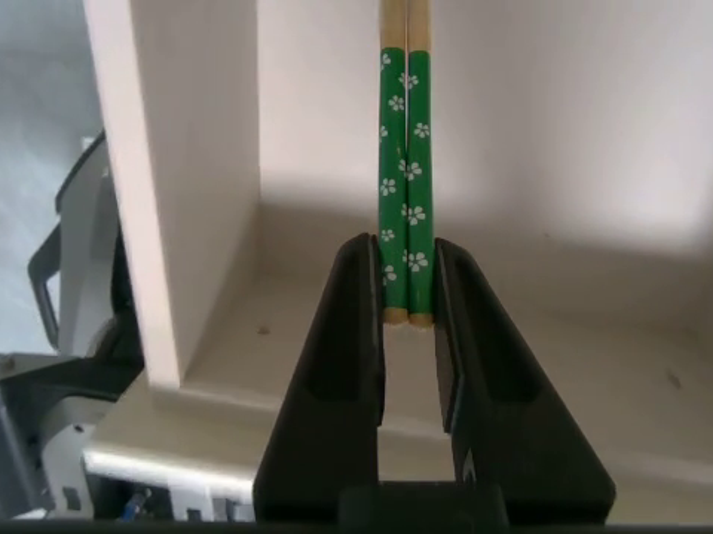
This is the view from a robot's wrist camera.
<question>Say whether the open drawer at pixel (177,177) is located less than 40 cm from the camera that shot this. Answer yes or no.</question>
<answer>Yes.</answer>
